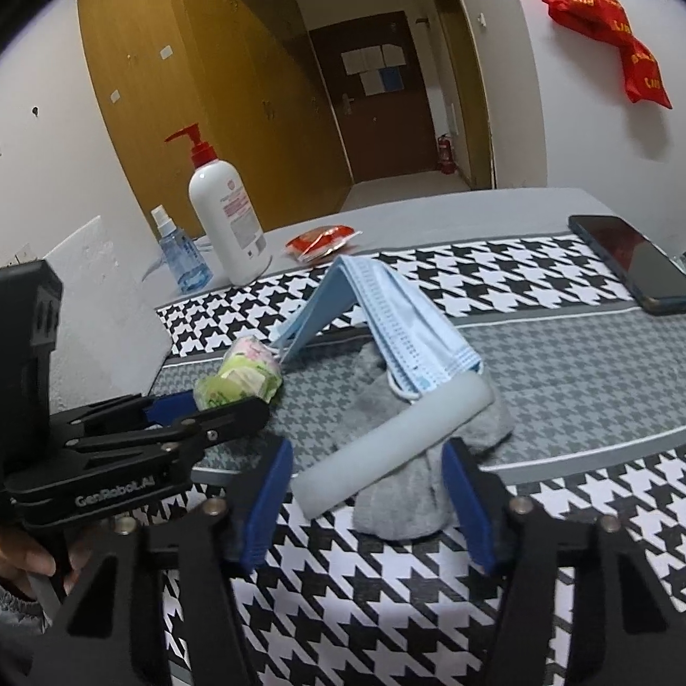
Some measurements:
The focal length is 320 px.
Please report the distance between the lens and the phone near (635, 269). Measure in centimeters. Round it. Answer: About 20 cm.
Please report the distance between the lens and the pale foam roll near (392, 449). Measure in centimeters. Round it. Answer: About 15 cm.
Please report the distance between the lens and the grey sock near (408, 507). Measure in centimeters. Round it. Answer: About 12 cm.
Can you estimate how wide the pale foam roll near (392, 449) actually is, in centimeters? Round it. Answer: 2 cm wide.
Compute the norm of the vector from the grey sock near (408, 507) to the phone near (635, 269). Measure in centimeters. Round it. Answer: Around 26 cm, point to point.
